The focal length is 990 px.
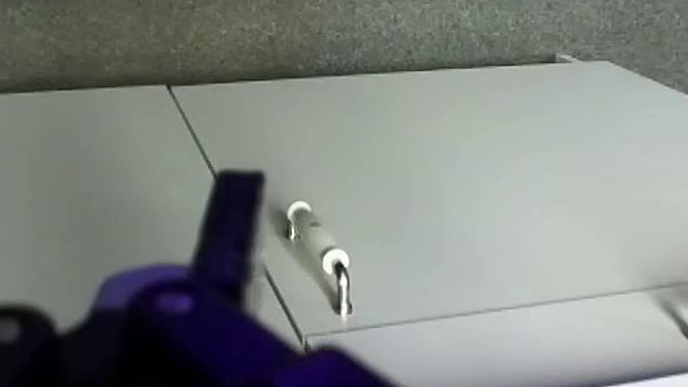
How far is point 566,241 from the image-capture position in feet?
2.577

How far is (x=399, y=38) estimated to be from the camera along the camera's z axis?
1.404 metres

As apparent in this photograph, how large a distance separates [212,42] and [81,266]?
66.8 cm

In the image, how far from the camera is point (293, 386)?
94mm

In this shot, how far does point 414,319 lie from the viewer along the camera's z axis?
2.176 ft

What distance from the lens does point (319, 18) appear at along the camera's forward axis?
4.460 feet

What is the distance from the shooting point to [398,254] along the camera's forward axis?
761mm

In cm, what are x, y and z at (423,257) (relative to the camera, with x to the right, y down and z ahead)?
(6.0, 4.8, 75.6)

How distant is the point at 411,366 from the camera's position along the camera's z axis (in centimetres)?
60.9

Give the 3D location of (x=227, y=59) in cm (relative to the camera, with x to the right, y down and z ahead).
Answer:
(-16.0, -18.4, 134.1)

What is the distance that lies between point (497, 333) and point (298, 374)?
1.844 feet

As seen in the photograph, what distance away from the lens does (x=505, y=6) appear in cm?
143.6

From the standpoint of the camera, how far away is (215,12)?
131.5 centimetres

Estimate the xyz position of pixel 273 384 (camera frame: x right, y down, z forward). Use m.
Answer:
(-0.007, 0.018, 0.095)
